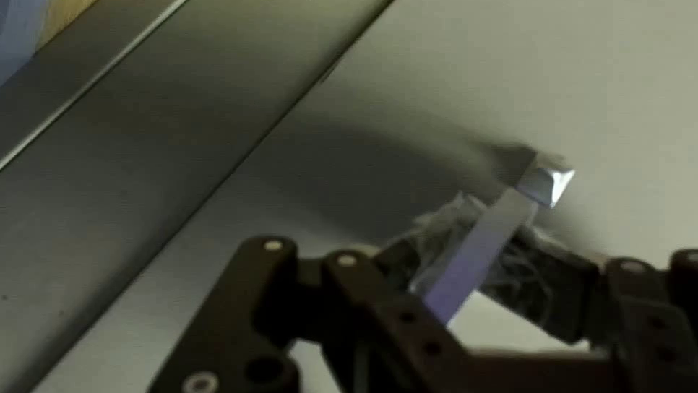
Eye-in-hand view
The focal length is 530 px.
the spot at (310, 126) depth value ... 0.20 meters.
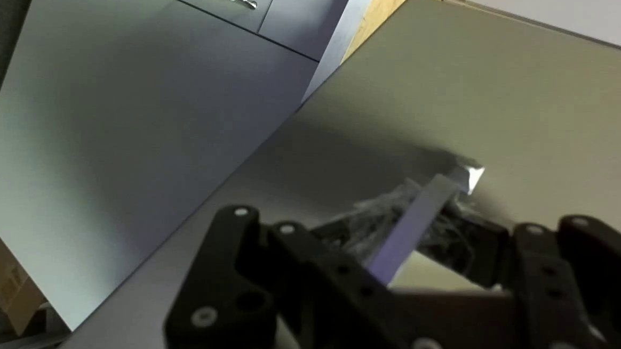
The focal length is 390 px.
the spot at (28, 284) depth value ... 0.81 meters.
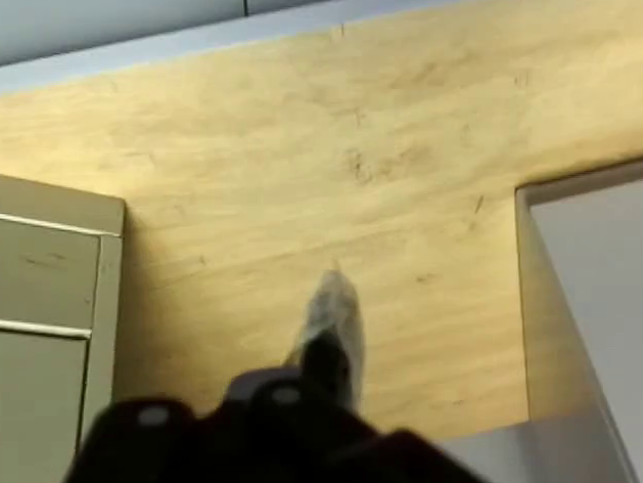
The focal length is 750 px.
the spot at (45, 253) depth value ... 0.52 meters.
